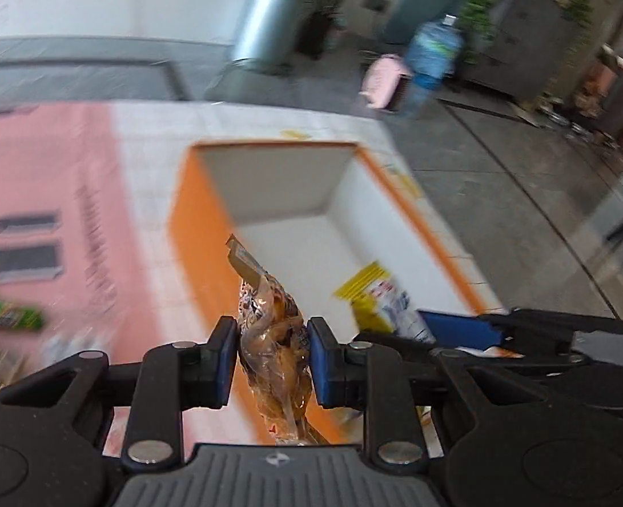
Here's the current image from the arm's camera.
Question: I'm wondering how far the spot near (376,295) is from the pink mat near (7,187). [centimetres]
Answer: ~41.4 cm

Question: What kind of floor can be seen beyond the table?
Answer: It is a grey, shiny floor with dark lines running across it.

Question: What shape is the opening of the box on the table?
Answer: Rectangular

Question: Need depth of the spot near (376,295) from the camera. [centimetres]
Answer: ~21.9 cm

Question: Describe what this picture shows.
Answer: A black gripper holds a crinkled, brownish clear plastic packet in front of an open orange-and-white box with a yellow packet in it.

Question: Give me the depth of the orange box near (198,256). [centimetres]
Answer: ~37.6 cm

